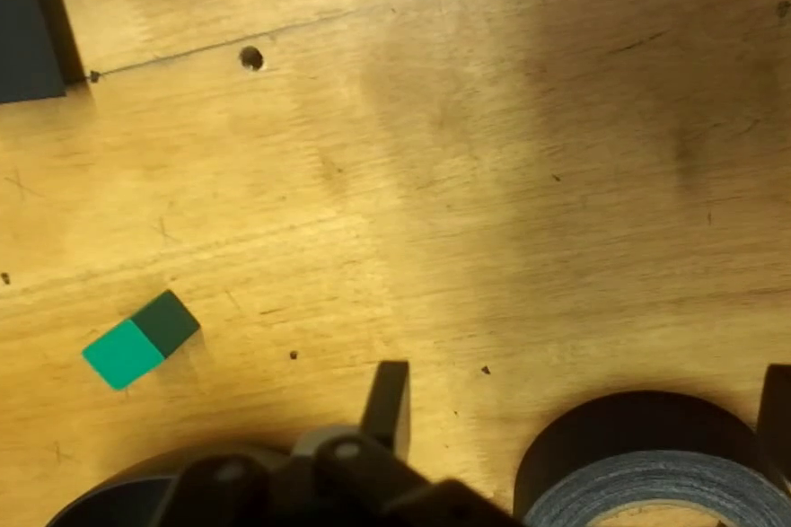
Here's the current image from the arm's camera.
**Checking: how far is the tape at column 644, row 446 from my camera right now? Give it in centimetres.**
Around 26.5 cm

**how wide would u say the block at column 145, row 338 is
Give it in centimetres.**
Around 2.3 cm

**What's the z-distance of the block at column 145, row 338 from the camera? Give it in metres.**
Around 0.283 m

